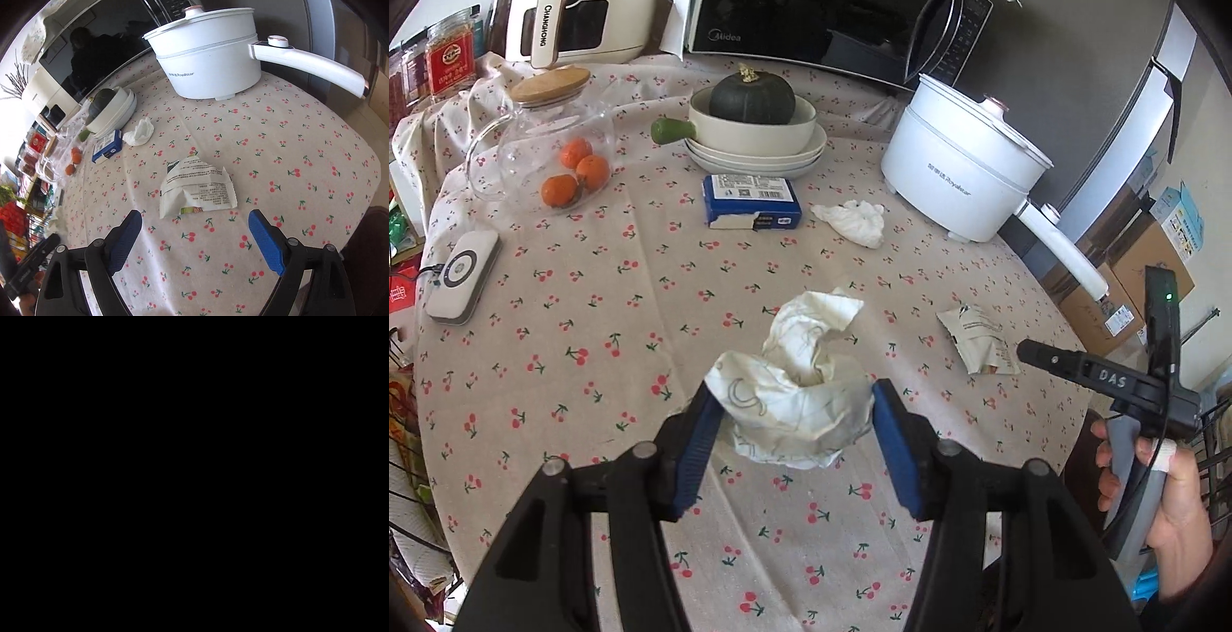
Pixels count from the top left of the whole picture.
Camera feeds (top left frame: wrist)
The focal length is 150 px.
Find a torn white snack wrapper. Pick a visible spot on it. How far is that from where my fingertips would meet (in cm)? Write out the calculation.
Where the fingertips would meet: pixel (196, 212), depth ≈ 12.9 cm
Torn white snack wrapper: pixel (197, 188), depth ≈ 17.7 cm
Ahead = object depth - fingertip depth = 17.7 - 12.9 = 4.8 cm
Right of the fingertips ≈ 0.1 cm
Down from the fingertips ≈ -1.6 cm
Straight-line distance = √(ahead² + right² + down²) = √(4.8² + 0.1² + (-1.6)²) = 5.1 cm
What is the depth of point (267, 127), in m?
0.208
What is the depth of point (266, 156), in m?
0.186
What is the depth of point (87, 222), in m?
0.256
